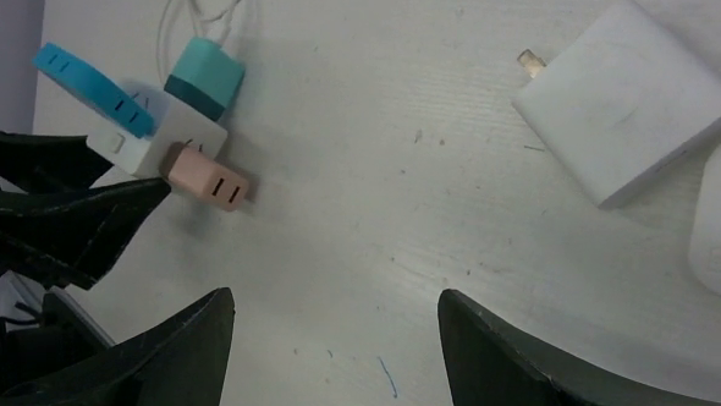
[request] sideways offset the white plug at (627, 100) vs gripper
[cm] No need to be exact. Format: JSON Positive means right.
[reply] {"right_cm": 10}
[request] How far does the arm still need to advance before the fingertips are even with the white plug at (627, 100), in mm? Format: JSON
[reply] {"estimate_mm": 62}
